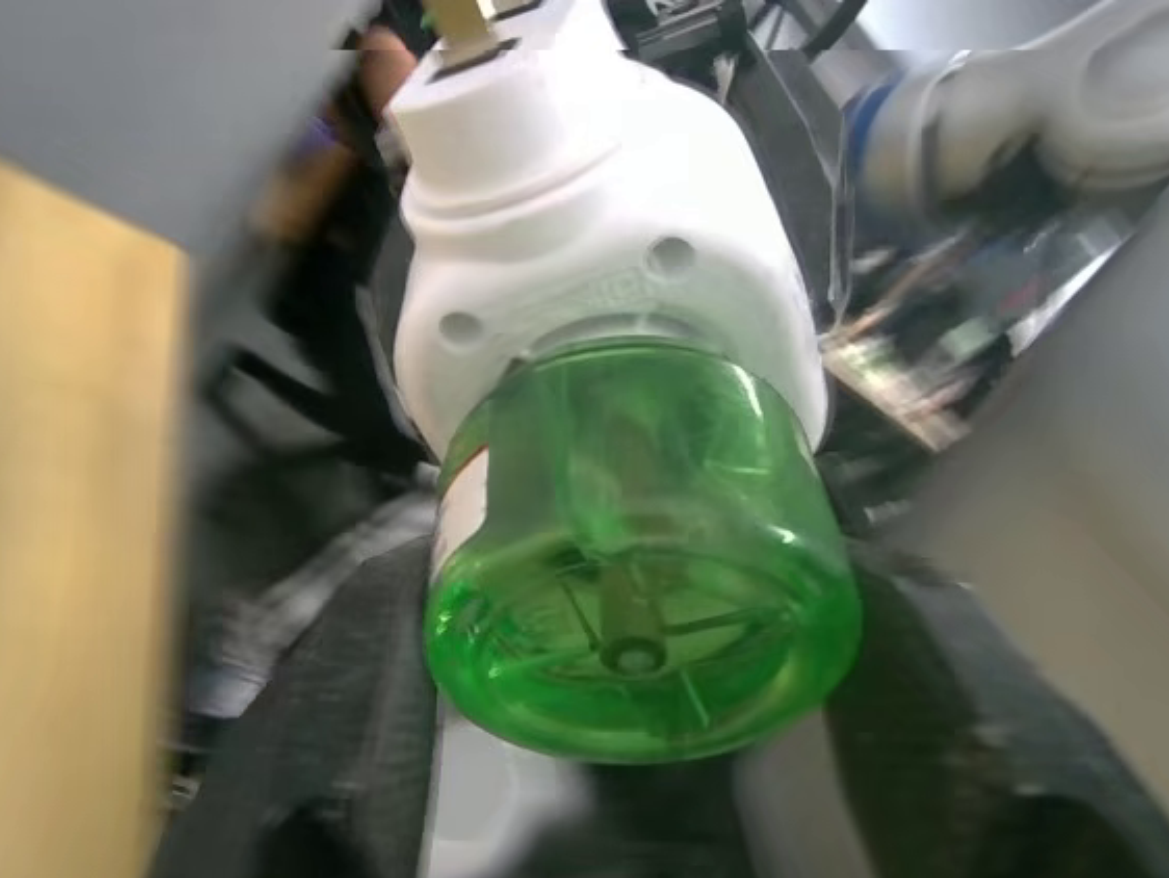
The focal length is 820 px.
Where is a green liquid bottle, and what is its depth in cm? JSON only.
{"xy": [645, 602], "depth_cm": 7.2}
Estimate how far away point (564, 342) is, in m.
0.091
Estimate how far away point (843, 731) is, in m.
0.079
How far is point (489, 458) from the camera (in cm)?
8.2
